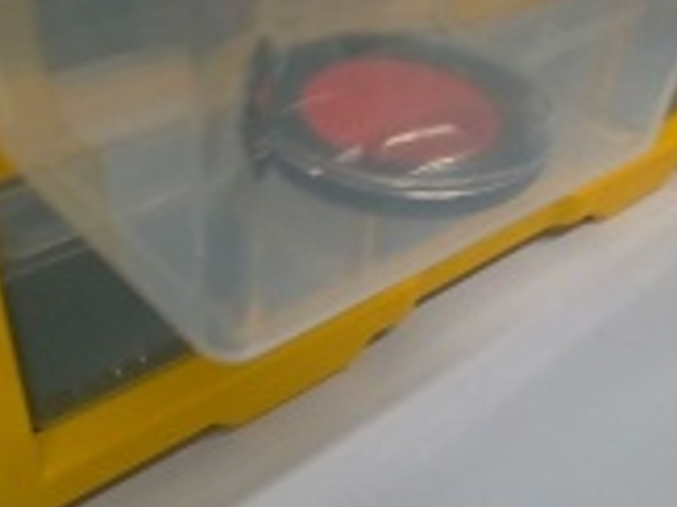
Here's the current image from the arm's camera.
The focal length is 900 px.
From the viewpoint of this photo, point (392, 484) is 26.8 cm away.
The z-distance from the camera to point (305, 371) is 29.1 cm.
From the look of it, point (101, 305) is 23.8 cm from the camera.
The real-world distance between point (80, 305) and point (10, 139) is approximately 8.2 cm.
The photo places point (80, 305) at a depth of 23.3 cm.
